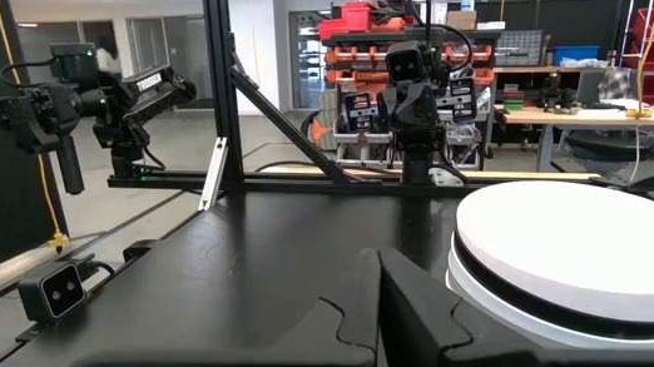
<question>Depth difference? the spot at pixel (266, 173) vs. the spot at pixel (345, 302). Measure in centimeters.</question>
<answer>79.4</answer>
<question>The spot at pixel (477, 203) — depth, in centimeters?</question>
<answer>30.5</answer>
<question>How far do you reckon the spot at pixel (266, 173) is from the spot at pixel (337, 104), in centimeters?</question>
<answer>165.9</answer>
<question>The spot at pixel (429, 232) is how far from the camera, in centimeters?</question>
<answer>57.7</answer>
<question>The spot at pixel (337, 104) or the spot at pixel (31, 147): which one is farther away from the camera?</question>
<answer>spot at pixel (337, 104)</answer>
